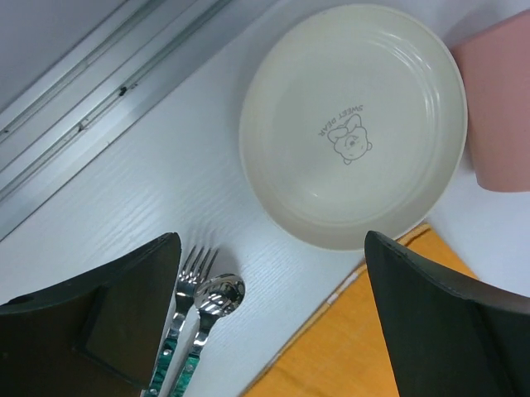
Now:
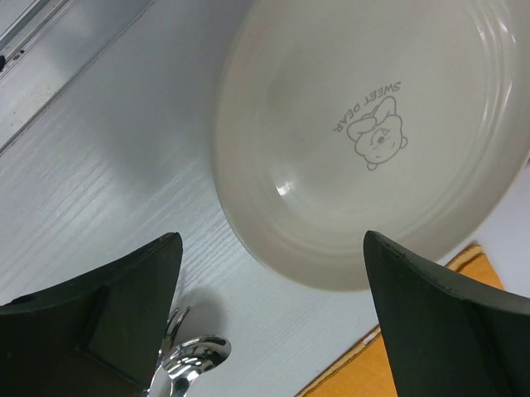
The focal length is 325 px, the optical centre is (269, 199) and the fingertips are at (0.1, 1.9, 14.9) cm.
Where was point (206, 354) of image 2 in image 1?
[226, 290]
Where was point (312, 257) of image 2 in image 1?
[308, 228]
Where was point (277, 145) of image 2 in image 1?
[280, 143]
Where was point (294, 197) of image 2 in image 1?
[293, 182]
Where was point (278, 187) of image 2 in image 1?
[282, 173]
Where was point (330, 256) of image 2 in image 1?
[322, 228]
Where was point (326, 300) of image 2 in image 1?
[319, 253]
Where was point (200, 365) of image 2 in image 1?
[222, 305]
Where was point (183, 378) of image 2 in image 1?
[209, 314]
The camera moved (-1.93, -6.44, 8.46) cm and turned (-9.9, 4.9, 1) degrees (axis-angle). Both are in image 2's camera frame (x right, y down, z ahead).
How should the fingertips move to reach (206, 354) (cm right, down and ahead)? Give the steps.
Same point in image 1: (226, 290)
Lens distortion: small
Corrected for the turn = (226, 290) rotated by (9.9, -4.9, -1) degrees = (200, 233)
Parallax in y = 233 - 354 = -121 px
Pixels from centre = 233 - 199 = 34 px
Depth = (focal length × move down - pixels from centre × move ahead) / parallax = (325 × (-6.44) - 34 × 8.46) / (-121) = (-2093 - 287.64) / (-121) = -2380.64 / (-121) = 19.7 cm
Right of the camera = (x - centre x) × depth / focal length = (206 - 269) × 19.7 / 325 = -3.8 cm
Down from the camera = (y - centre y) × depth / focal length = (354 - 199) × 19.7 / 325 = 9.4 cm
From the fingertips = (right, down, depth) - fingertips = (-3.8, 9.4, 19.7) - (0.1, 1.9, 14.9) = (-3.9, 7.5, 4.8) cm
Would the fingertips close on that exact spot? no
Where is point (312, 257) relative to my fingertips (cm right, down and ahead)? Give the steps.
Same point in image 1: (308, 228)
Lens distortion: small
Corrected for the turn = (308, 228) rotated by (9.9, -4.9, -1) degrees = (280, 171)
Parallax in y = 171 - 257 = -86 px
Pixels from centre = 171 - 199 = -28 px
Depth = (focal length × move down - pixels from centre × move ahead) / parallax = (325 × (-6.44) - (-28) × 8.46) / (-86) = (-2093 - (-236.88)) / (-86) = -1856.12 / (-86) = 21.6 cm
Right of the camera = (x - centre x) × depth / focal length = (312 - 269) × 21.6 / 325 = 2.9 cm
Down from the camera = (y - centre y) × depth / focal length = (257 - 199) × 21.6 / 325 = 3.9 cm
From the fingertips = (right, down, depth) - fingertips = (2.9, 3.9, 21.6) - (0.1, 1.9, 14.9) = (2.8, 2.0, 6.7) cm
Would the fingertips close on that exact spot? no
